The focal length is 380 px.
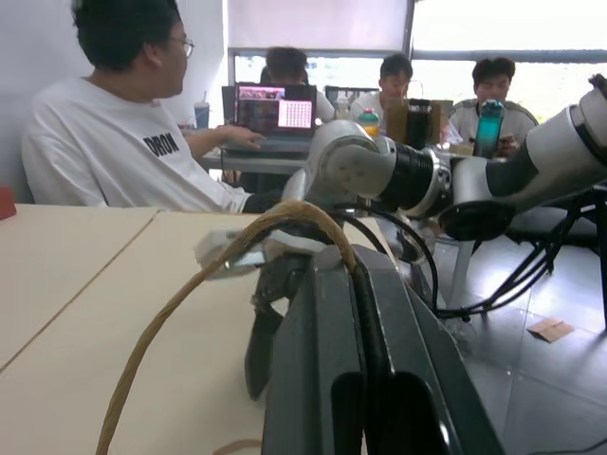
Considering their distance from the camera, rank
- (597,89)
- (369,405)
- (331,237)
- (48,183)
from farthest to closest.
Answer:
(48,183) > (597,89) > (331,237) > (369,405)

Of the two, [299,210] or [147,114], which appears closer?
[299,210]

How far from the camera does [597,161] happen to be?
28.6cm

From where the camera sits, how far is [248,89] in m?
1.054

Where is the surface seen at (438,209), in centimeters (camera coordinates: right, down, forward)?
(13.0, -1.9, 35.6)

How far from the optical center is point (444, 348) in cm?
6.3

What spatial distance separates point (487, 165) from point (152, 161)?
2.479 feet

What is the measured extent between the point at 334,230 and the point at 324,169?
25.2 cm

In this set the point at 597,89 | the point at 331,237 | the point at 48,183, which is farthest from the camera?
the point at 48,183

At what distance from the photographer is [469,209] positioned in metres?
0.338

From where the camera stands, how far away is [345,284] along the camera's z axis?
7.4 cm

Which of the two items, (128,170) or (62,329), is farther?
(128,170)

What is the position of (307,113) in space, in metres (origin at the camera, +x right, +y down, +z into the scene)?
(0.015, -0.340, 1.090)

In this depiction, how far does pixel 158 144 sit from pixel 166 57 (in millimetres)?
202

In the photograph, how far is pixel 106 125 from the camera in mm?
825

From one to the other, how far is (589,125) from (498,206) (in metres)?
0.090

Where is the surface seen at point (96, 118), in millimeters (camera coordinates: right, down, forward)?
(-452, -244, 815)

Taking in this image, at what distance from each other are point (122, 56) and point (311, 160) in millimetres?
709

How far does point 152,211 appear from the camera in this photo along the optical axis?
29.93 inches

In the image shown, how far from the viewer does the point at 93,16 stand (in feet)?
2.602

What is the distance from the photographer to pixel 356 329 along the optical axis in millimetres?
66

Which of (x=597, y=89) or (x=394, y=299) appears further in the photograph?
(x=597, y=89)

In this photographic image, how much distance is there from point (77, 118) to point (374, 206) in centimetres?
73.3
